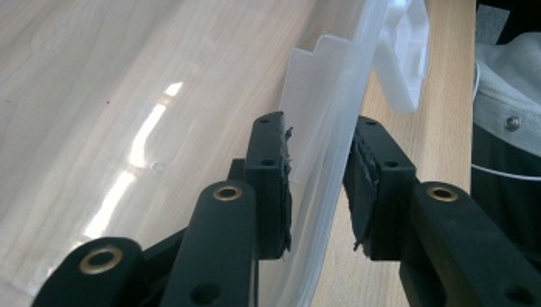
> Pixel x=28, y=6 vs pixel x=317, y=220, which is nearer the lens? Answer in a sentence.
Pixel x=317, y=220 is closest.
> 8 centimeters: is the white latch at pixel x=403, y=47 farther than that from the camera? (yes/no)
yes
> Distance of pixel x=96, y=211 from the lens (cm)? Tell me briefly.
Maybe 16.8 centimeters.
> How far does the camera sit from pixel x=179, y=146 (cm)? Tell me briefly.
Approximately 18.8 centimeters.
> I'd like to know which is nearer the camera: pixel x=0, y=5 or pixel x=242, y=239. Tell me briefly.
Going with pixel x=242, y=239.
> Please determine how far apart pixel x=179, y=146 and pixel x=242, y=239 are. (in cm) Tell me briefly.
About 13.5 centimeters apart.
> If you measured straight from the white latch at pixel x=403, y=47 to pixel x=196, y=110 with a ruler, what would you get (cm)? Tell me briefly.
Straight line: 11.9 centimeters.
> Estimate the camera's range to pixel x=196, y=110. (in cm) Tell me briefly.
Somewhere near 20.1 centimeters.
